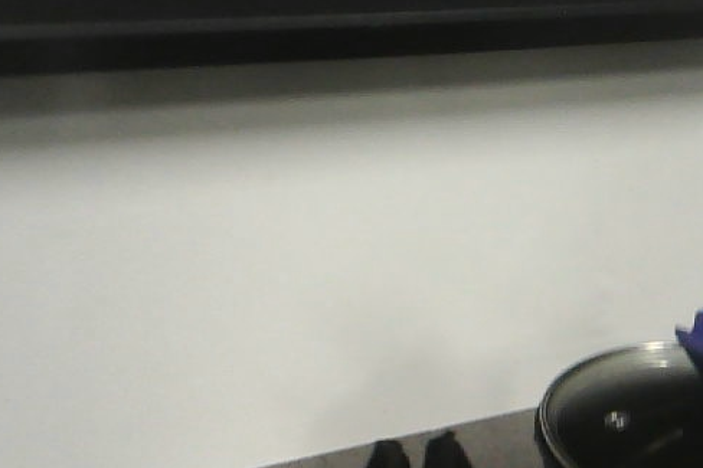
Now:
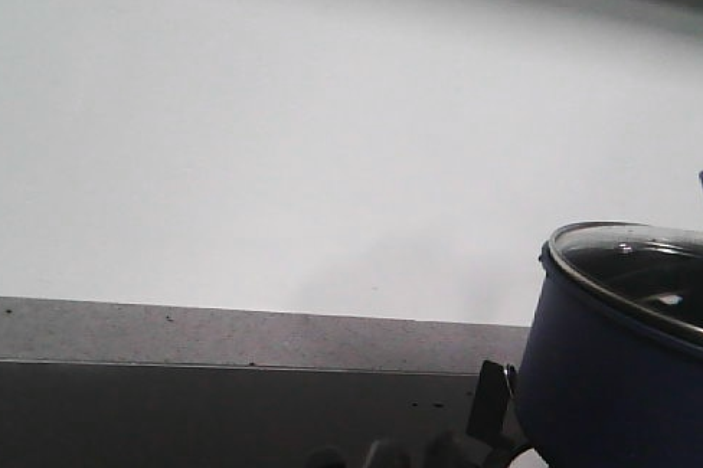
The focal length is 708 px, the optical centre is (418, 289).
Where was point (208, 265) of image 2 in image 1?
[215, 435]
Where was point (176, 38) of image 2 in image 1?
[134, 240]
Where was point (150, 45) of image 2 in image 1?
[110, 254]
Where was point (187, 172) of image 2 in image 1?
[175, 357]
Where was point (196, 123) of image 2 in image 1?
[172, 311]
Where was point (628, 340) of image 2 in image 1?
out of view
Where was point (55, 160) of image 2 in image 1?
[44, 383]
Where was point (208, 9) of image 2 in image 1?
[158, 206]
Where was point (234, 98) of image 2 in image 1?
[203, 278]
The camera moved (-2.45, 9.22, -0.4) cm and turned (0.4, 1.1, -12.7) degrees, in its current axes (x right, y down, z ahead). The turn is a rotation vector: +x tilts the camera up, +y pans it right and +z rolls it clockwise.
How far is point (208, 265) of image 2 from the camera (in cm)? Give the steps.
In image 1: (215, 435)
Lens distortion: small
Corrected for the turn = (215, 435) rotated by (-0.4, -1.1, 12.7) degrees = (172, 391)
Shift in y = 391 - 265 = 126 px
Pixels from centre = 391 - 289 = 102 px
Depth = (focal length * move down - pixels from centre * move ahead) / shift = (708 * 9.22 - 102 * (-0.4)) / 126 = (6527.76 - (-40.8)) / 126 = 6568.56 / 126 = 52.1 cm
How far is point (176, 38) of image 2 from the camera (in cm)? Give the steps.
In image 1: (134, 240)
Lens distortion: small
Corrected for the turn = (134, 240) rotated by (-0.4, -1.1, 12.7) degrees = (136, 181)
Shift in y = 181 - 38 = 143 px
Pixels from centre = 181 - 289 = -108 px
Depth = (focal length * move down - pixels from centre * move ahead) / shift = (708 * 9.22 - (-108) * (-0.4)) / 143 = (6527.76 - 43.2) / 143 = 6484.56 / 143 = 45.3 cm
